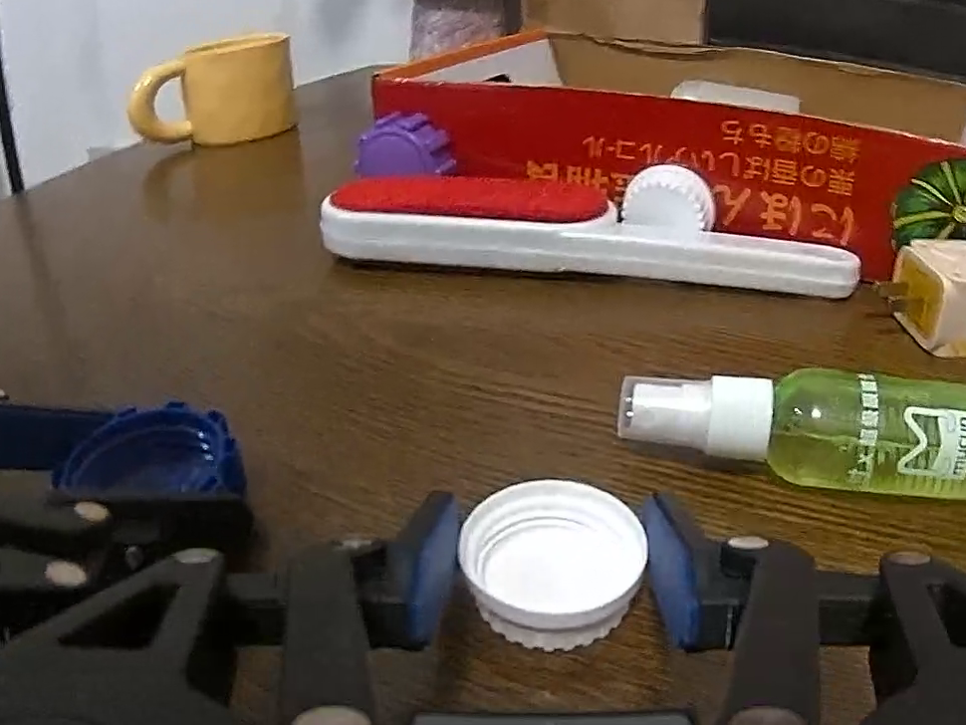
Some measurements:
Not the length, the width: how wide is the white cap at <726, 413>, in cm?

~1.8 cm

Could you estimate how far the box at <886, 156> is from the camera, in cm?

~28.2 cm

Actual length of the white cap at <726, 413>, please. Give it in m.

~0.041 m

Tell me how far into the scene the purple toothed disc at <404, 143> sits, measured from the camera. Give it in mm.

~348 mm

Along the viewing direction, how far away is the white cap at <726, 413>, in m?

~0.190 m

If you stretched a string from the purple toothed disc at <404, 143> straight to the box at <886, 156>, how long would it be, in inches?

~8.8 in

